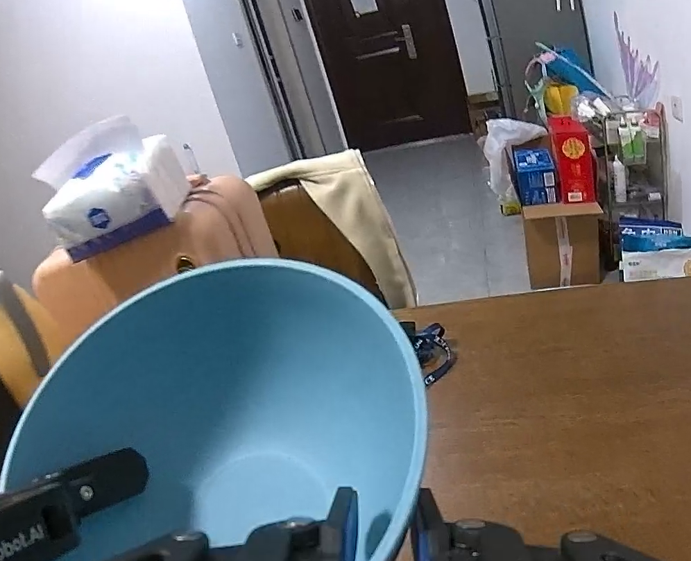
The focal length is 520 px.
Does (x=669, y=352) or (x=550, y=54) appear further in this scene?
(x=550, y=54)

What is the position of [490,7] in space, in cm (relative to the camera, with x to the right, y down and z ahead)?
(77.6, -160.8, 259.3)

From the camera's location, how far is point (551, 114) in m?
2.352

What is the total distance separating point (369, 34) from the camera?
14.524 feet

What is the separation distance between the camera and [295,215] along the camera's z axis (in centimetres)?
82.0

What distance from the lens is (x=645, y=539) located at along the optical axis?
30.3cm

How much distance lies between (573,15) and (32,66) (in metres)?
3.170

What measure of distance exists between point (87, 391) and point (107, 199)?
15.12 inches

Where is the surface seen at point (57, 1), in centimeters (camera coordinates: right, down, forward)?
(-169.0, -173.8, 237.5)

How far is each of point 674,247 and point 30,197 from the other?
361.0 centimetres

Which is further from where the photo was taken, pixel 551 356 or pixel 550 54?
pixel 550 54

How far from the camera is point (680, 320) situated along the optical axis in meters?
0.511

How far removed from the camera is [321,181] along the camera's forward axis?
80.2 cm

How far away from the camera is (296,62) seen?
13.275 ft

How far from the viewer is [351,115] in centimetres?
482.9

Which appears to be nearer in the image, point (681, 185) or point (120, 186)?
point (120, 186)

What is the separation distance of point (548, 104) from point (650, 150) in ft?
2.371

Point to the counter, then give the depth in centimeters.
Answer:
[659, 406], 41.5 centimeters
